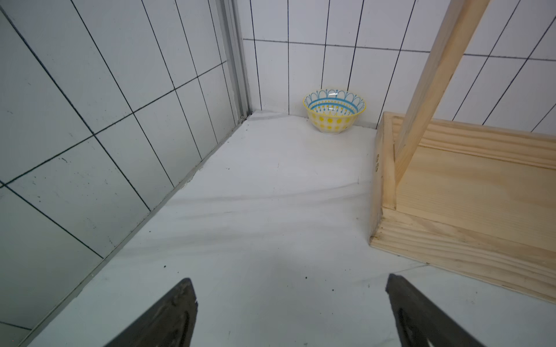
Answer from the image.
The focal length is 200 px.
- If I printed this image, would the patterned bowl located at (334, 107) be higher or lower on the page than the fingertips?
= higher
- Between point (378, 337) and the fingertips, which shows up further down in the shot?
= point (378, 337)
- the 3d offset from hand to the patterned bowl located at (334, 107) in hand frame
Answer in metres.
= right 0.097, up 0.022, forward 0.347
